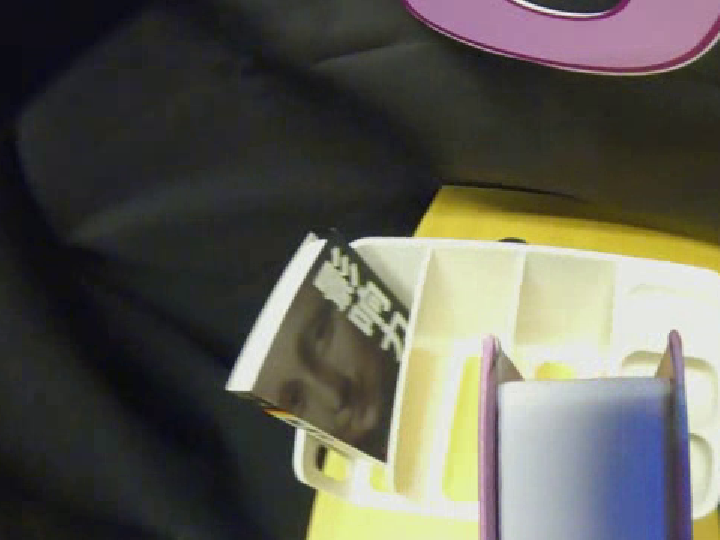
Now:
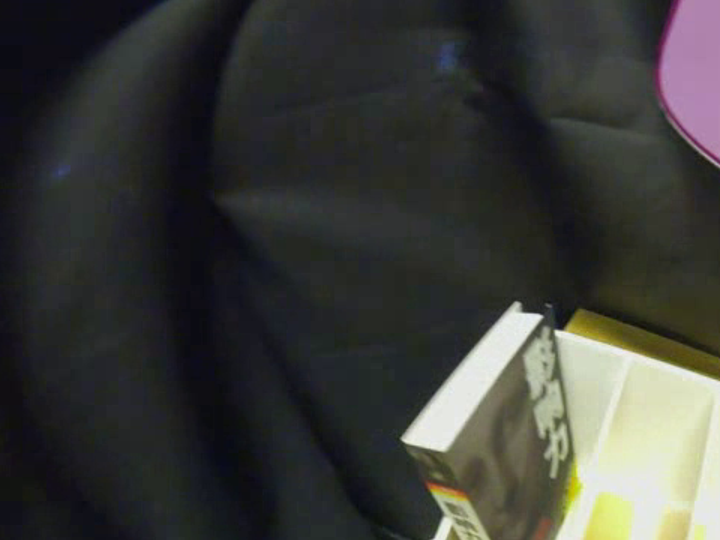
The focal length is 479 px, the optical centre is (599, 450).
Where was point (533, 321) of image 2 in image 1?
[318, 248]
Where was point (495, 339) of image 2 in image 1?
[289, 275]
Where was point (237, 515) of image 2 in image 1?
[193, 462]
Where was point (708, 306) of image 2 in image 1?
[541, 167]
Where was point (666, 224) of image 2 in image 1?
[465, 106]
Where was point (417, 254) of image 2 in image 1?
[257, 200]
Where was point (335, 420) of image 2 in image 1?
hidden
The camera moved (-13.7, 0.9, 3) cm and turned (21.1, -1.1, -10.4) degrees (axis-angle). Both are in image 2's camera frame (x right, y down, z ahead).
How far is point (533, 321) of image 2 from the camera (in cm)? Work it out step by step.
Same point in image 1: (318, 248)
Lens distortion: too large to triangulate
Estimated depth ≈ 31.6 cm
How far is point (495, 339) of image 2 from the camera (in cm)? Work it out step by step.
Same point in image 1: (289, 275)
Lens distortion: too large to triangulate
Estimated depth ≈ 30.3 cm
